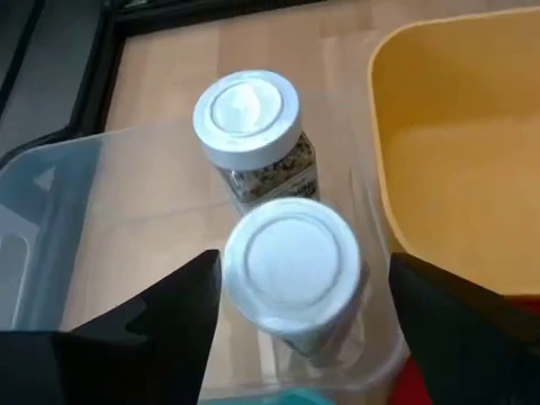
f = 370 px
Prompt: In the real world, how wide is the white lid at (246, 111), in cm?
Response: Maybe 4.5 cm.

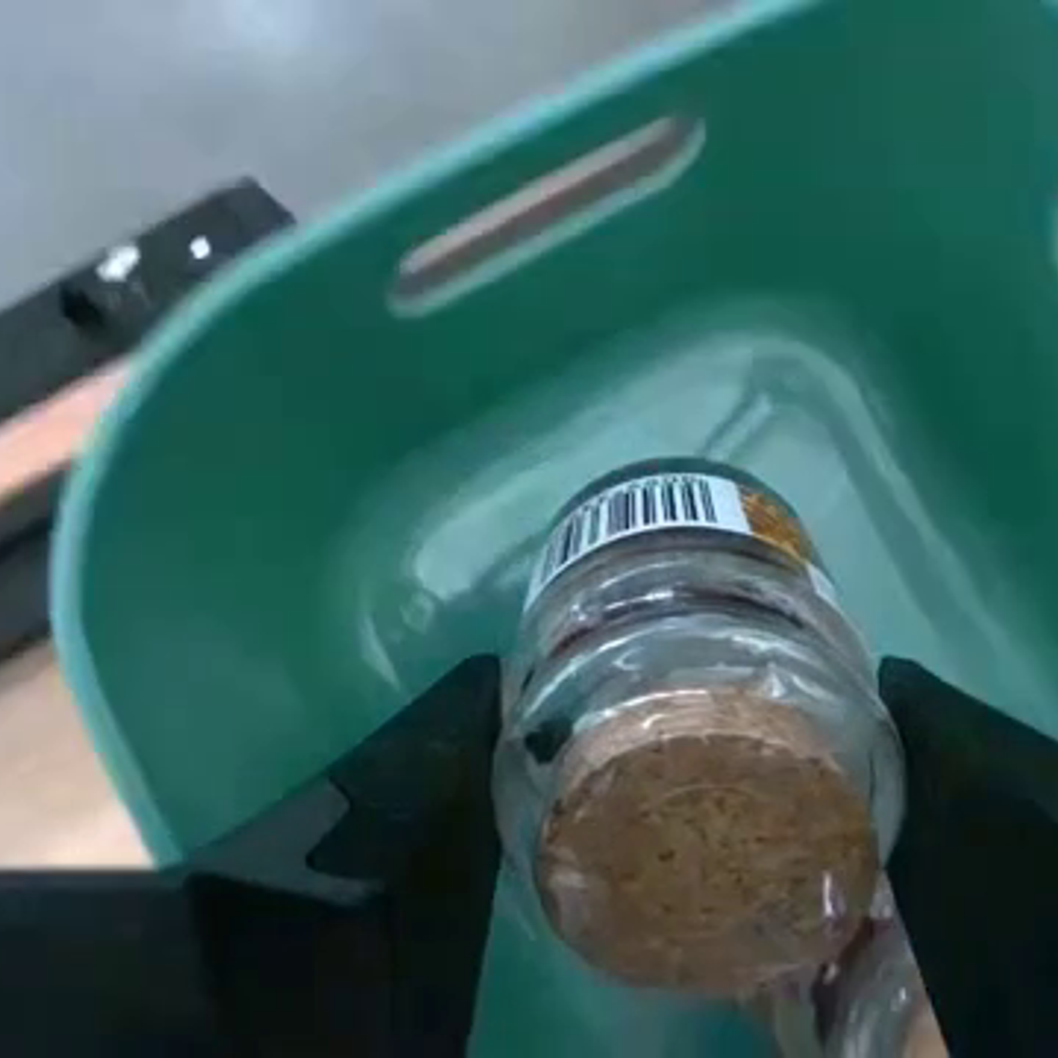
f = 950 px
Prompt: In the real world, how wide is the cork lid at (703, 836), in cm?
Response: Maybe 2.9 cm.

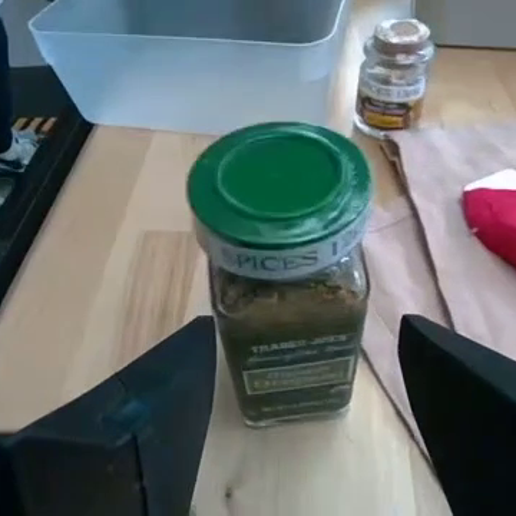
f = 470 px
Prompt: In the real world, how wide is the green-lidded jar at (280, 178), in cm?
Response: Maybe 4.0 cm.

